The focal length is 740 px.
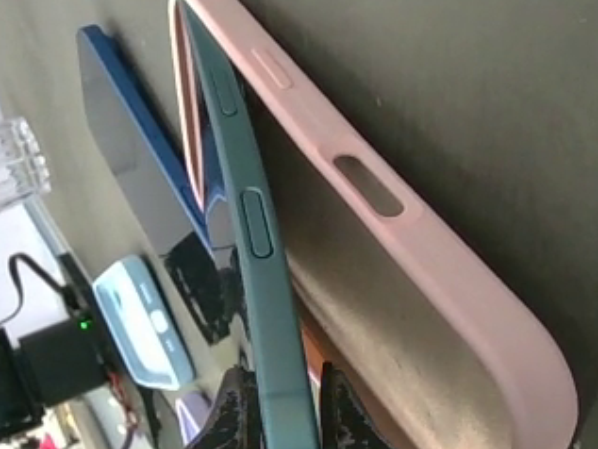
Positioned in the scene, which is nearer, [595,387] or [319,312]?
[595,387]

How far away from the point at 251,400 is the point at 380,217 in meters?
0.038

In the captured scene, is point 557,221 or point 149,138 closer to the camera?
point 557,221

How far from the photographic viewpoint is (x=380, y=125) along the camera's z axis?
0.500 ft

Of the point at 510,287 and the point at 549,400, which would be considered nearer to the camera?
the point at 549,400

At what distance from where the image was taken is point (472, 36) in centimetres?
12.0

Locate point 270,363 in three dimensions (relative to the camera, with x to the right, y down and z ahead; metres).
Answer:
(-0.004, 0.020, 0.107)

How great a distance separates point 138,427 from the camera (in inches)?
24.66

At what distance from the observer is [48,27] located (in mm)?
403

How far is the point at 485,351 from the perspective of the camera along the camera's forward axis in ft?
0.368

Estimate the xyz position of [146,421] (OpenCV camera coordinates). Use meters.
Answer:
(-0.117, 0.151, 0.559)

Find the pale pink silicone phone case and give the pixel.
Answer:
[446,334]

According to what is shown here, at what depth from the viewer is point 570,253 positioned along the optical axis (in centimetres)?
11.6

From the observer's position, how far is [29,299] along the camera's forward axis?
0.909 m

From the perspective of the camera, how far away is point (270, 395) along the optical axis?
4.08 inches

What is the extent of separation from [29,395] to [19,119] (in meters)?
0.219

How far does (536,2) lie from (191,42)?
100mm
